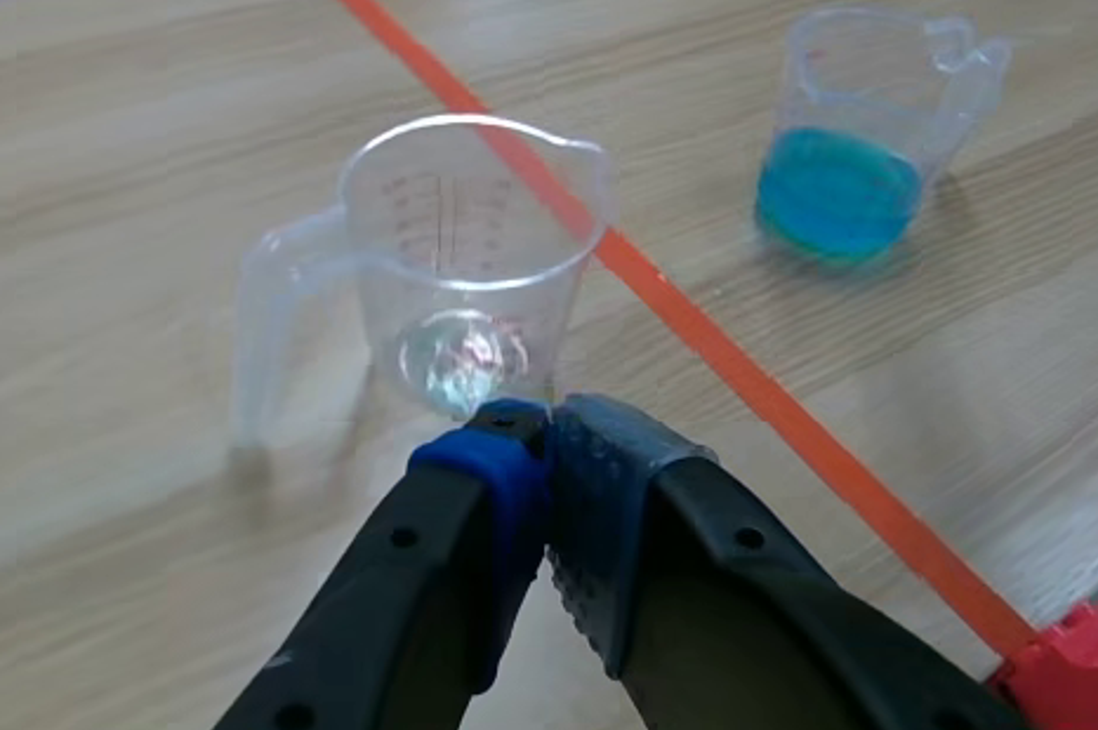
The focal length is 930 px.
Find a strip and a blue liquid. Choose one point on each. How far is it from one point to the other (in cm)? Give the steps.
Strip: at (842, 472), depth ≈ 36.6 cm
Blue liquid: at (837, 194), depth ≈ 42.4 cm
Gap across the image ≈ 12.5 cm
Depth gap = 42.4 - 36.6 = 5.8 cm
Total distance = √(gap across the image² + depth gap²) = √(12.5² + 5.8²) = 13.8 cm
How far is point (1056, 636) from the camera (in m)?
0.296
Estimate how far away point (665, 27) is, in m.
0.584
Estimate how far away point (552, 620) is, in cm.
31.5
